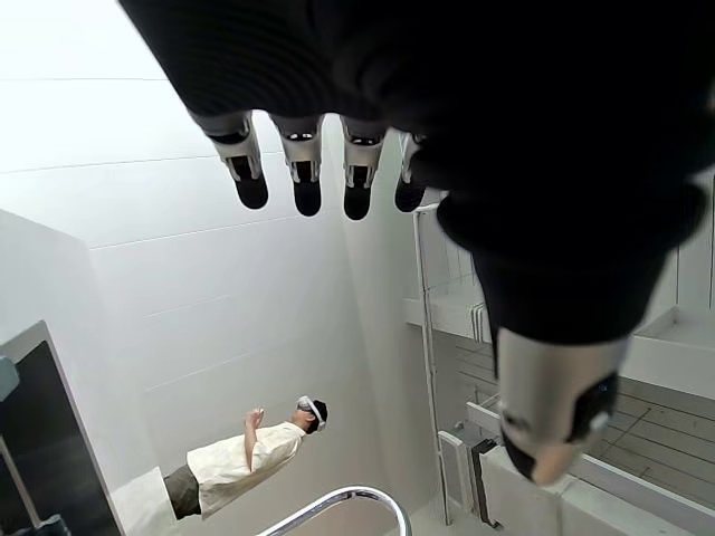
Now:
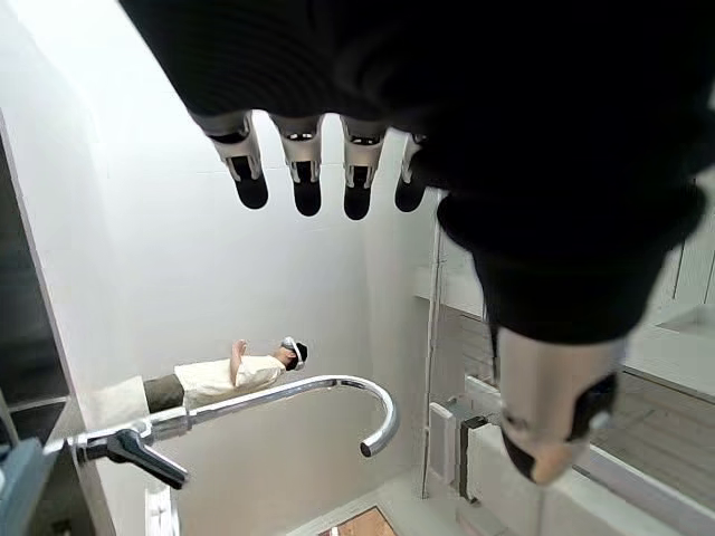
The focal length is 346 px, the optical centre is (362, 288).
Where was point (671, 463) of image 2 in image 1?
[675, 457]
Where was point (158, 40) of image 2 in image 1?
on the gripper
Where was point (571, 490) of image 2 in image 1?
[585, 505]
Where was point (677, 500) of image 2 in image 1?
[682, 504]
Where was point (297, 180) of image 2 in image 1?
on the gripper
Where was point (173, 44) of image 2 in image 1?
on the gripper
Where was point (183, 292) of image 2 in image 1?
[181, 360]
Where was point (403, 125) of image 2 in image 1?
on the gripper
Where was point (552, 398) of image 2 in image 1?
on the gripper
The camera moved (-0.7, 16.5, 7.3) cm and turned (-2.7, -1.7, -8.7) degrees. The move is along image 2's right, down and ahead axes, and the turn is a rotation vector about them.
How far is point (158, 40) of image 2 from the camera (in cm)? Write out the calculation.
Match in image 1: it moves with the camera, so can't triangulate
Depth ≈ 7.1 cm
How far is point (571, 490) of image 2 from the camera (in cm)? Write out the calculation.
Match in image 1: (585, 505)
Lens distortion: small
Without the rotation = (585, 505) rotated by (2.7, 1.7, 8.7) degrees = (559, 518)
Shift in y = 518 - 490 = 28 px
Pixels from centre = 518 - 288 = 230 px
Depth = (focal length · move down - pixels from centre · move ahead) / shift = (346 · 16.5 - 230 · 7.3) / 28 = (5709 - 1679) / 28 = 4030 / 28 = 143.9 cm
